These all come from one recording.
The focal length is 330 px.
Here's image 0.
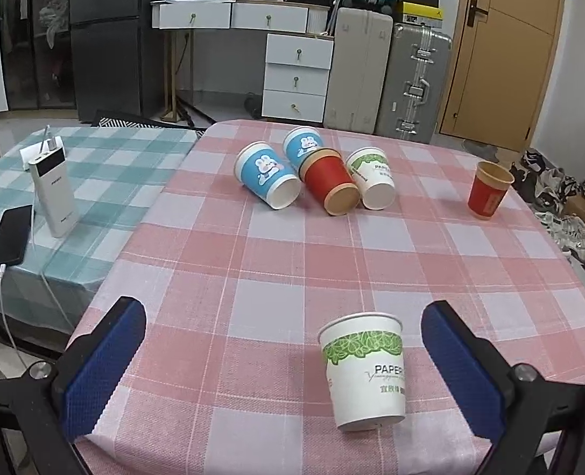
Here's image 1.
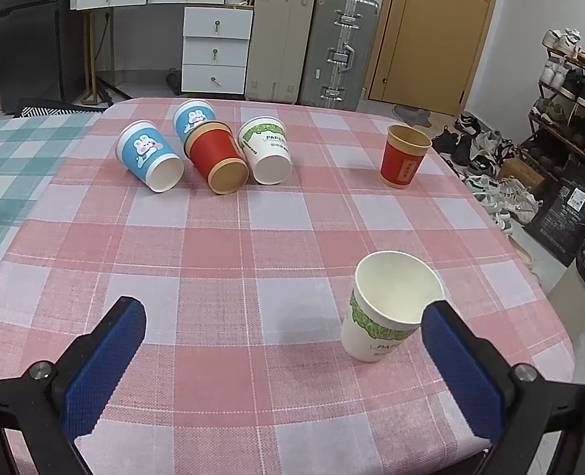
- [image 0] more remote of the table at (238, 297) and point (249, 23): Point (249, 23)
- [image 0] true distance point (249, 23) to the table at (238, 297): 1637mm
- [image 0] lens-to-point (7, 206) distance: 519mm
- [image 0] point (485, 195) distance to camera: 491mm
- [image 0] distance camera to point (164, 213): 437mm
